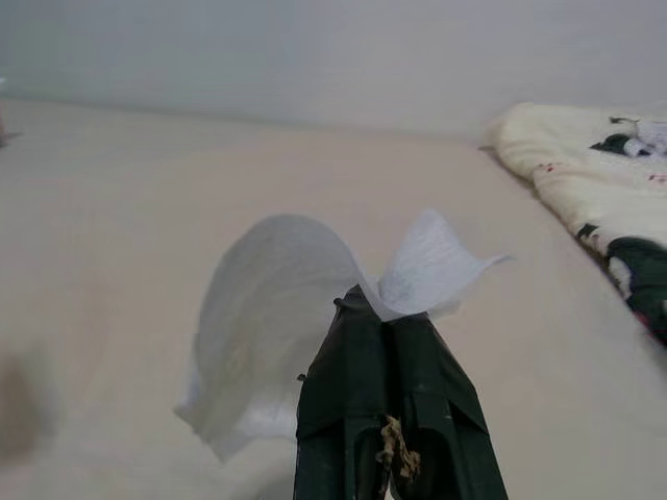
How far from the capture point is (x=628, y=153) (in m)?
0.69

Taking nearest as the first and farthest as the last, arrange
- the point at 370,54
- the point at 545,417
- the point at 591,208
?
the point at 545,417, the point at 591,208, the point at 370,54

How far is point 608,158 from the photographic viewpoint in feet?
2.02

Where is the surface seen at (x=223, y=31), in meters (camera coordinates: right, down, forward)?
(-0.214, -0.413, 0.818)

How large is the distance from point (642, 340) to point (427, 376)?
0.39m

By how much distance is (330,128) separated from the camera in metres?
0.87

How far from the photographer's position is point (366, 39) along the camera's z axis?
31.68 inches

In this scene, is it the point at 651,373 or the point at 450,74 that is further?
the point at 450,74

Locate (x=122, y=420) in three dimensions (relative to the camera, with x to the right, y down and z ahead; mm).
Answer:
(-136, 113, 270)

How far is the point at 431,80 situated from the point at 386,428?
855mm

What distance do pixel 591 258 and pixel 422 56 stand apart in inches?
20.44

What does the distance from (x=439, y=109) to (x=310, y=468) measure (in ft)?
2.83

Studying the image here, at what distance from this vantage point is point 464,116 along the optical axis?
842mm

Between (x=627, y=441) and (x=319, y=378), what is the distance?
11.91 inches

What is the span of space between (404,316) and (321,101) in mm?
830

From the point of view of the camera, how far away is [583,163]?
0.62m

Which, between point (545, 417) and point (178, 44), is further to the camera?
point (178, 44)

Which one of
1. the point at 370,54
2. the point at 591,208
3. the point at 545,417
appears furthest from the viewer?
the point at 370,54

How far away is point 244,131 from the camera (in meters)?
0.83

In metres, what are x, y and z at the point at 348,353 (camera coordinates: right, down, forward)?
(0.002, 0.019, 0.072)

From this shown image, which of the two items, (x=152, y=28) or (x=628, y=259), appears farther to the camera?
(x=152, y=28)

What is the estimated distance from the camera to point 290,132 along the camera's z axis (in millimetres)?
838

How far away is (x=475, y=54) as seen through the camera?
2.649 feet
